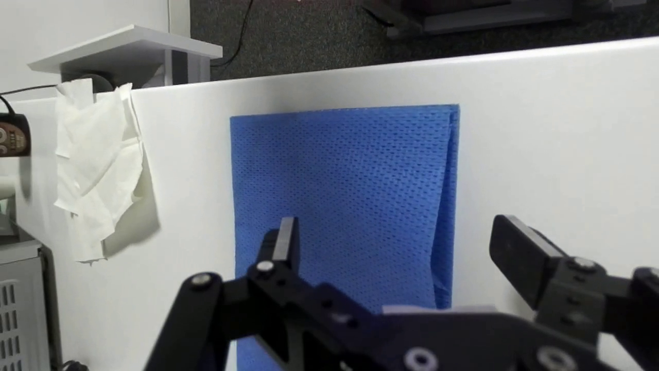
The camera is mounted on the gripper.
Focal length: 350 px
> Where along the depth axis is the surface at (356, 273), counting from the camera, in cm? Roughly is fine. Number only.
24
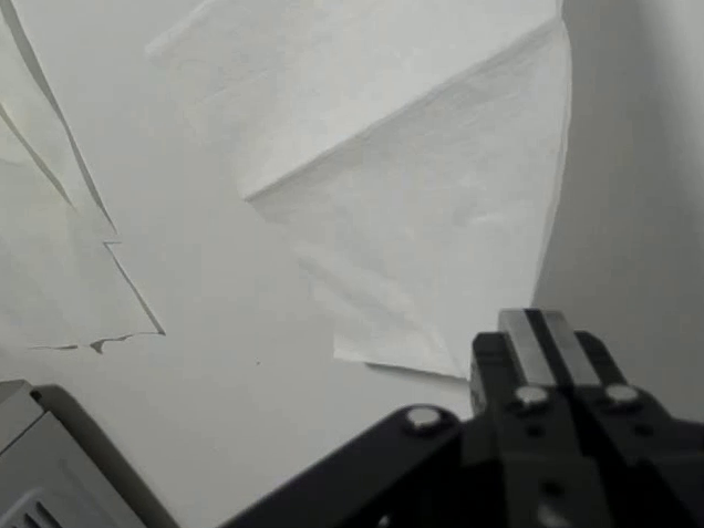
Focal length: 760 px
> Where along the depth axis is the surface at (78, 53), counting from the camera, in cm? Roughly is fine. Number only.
33
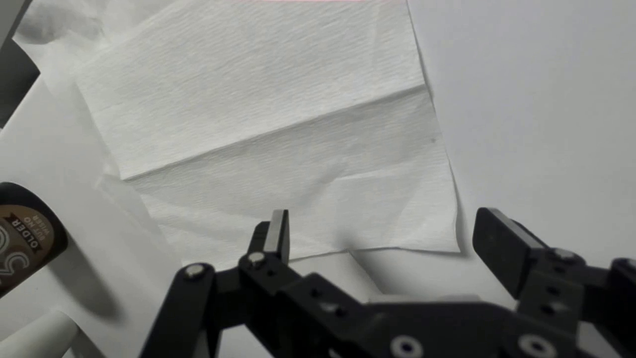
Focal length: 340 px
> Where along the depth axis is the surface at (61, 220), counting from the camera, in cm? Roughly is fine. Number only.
32
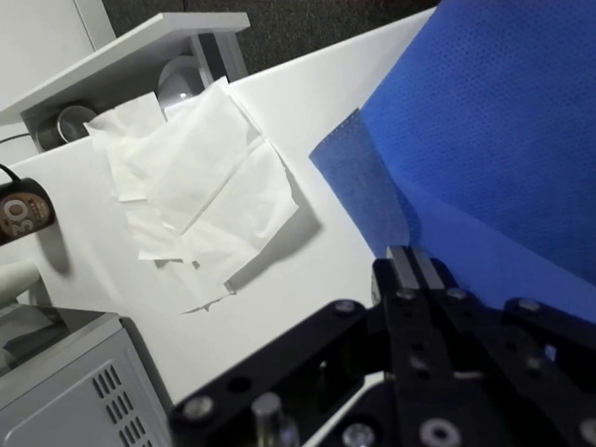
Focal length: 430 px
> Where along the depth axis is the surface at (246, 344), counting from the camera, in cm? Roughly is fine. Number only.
57
